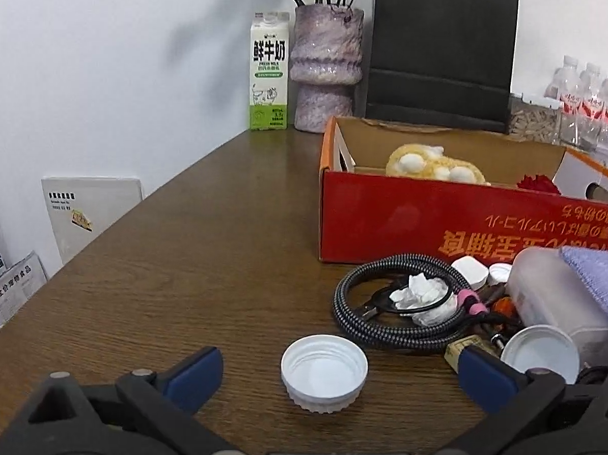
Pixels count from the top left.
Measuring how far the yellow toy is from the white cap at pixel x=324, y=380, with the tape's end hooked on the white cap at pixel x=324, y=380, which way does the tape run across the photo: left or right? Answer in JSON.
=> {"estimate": "right"}
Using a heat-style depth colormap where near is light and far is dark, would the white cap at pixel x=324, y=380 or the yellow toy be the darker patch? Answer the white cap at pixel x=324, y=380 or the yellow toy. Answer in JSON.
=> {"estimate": "the yellow toy"}
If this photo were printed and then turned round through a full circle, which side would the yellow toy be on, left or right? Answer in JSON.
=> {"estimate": "right"}
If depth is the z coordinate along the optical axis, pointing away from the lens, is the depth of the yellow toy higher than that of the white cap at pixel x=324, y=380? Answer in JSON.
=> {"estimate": "yes"}
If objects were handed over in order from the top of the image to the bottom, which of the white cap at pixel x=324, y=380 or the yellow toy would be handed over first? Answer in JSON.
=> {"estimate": "the yellow toy"}
